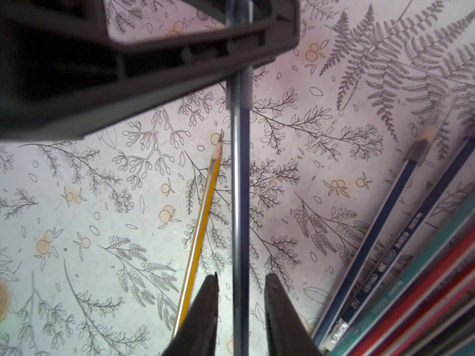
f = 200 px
quick check: the bare yellow pencil at x=202, y=228 left or right of the tool tip
=> left
How much approach distance remains between the fingertips and the bare yellow pencil at x=202, y=228 (mm)?
=> ~53 millimeters
